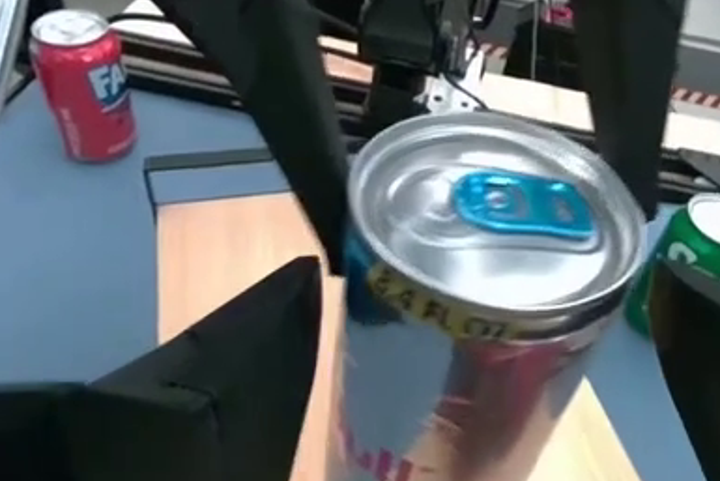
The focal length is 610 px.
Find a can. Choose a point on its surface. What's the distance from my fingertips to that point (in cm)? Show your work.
Where the fingertips would meet: at (496, 286), depth ≈ 10.9 cm
Can: at (496, 238), depth ≈ 10.2 cm
Forward = object depth - fingertip depth = 10.2 - 10.9 = -0.7 cm
Right of the fingertips ≈ -0.1 cm
Down from the fingertips ≈ -0.9 cm
Distance = sqrt(forward^2 + right^2 + down^2) = sqrt((-0.7)^2 + (-0.1)^2 + (-0.9)^2) = 1.1 cm
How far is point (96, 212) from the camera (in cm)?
50.8
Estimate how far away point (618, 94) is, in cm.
11.1
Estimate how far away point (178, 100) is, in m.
0.633
